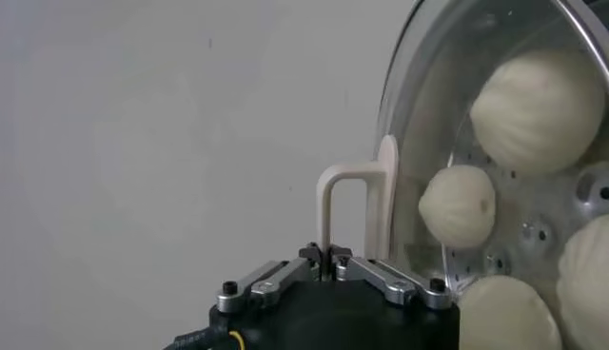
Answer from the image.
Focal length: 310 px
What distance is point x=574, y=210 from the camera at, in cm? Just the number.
18.9

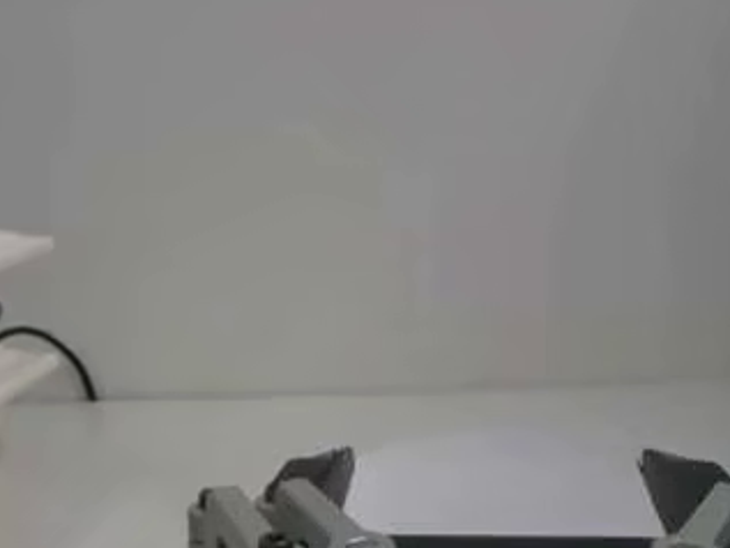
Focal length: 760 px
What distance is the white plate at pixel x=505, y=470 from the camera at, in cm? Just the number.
48.4

